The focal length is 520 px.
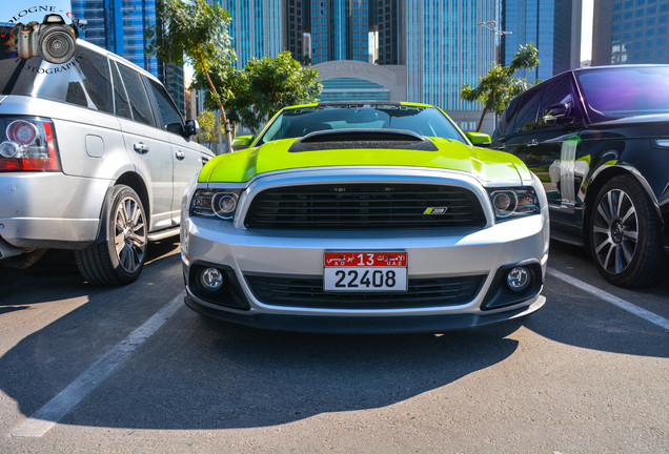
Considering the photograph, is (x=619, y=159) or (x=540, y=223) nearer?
(x=540, y=223)

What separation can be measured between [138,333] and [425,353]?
5.53 ft

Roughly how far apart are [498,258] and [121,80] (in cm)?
371

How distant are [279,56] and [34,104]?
25380 mm

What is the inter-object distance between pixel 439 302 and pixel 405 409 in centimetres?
58

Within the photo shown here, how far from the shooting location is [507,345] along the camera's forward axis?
2.84 metres

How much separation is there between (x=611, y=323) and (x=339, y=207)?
6.26ft

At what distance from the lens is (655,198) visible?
3.53 meters

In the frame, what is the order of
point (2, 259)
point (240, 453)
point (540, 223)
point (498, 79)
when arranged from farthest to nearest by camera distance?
point (498, 79) > point (2, 259) > point (540, 223) > point (240, 453)

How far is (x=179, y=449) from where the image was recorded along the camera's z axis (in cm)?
184

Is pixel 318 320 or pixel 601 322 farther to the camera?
pixel 601 322

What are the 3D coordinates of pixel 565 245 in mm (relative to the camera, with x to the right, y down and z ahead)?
(2707, 216, 6082)

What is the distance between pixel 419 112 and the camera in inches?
172

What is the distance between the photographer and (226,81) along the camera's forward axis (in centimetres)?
2388

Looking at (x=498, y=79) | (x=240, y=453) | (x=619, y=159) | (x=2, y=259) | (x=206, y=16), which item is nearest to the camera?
(x=240, y=453)

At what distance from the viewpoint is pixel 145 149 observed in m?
4.59

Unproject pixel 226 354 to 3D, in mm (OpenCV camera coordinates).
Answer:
(-568, 674, 2734)

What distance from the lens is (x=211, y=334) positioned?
3.02 metres

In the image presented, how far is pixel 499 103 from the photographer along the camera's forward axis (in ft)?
124

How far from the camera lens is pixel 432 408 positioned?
2.14m

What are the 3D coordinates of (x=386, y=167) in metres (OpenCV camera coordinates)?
(0.26, -0.30, 2.60)

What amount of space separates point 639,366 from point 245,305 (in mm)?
1949
